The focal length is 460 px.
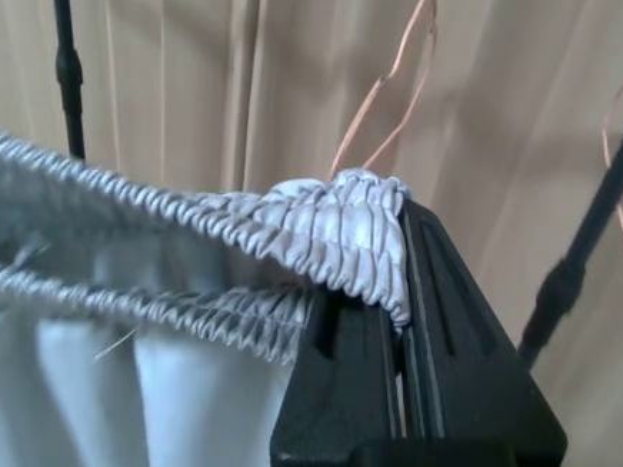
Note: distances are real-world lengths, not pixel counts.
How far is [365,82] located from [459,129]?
151 millimetres

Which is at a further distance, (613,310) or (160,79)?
(160,79)

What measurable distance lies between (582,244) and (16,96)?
3.857 feet

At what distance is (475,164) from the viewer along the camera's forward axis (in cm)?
64.6

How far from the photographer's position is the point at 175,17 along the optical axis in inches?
29.81

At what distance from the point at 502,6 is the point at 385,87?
18.3 centimetres

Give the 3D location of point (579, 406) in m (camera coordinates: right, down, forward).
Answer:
(0.448, 0.290, 0.739)

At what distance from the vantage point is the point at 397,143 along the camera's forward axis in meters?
0.698

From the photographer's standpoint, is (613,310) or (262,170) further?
(262,170)

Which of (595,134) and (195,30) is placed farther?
(195,30)

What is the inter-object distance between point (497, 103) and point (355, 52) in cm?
21.4

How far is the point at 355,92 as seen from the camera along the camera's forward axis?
683 mm

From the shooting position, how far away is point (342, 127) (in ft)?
2.367

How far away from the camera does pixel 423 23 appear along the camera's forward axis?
61.4 cm

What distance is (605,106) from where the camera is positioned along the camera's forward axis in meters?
0.542

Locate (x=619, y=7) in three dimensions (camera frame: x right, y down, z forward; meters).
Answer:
(0.350, -0.257, 0.496)

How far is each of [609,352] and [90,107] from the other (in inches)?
40.73

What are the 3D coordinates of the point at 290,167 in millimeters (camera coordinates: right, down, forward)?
(-35, -115, 824)

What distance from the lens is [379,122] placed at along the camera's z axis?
2.248 ft

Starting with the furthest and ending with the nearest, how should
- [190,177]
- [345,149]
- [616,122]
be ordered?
1. [190,177]
2. [345,149]
3. [616,122]

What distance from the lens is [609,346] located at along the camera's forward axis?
670mm

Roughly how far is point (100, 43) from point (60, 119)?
0.260m

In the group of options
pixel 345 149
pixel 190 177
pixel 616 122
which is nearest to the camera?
pixel 616 122
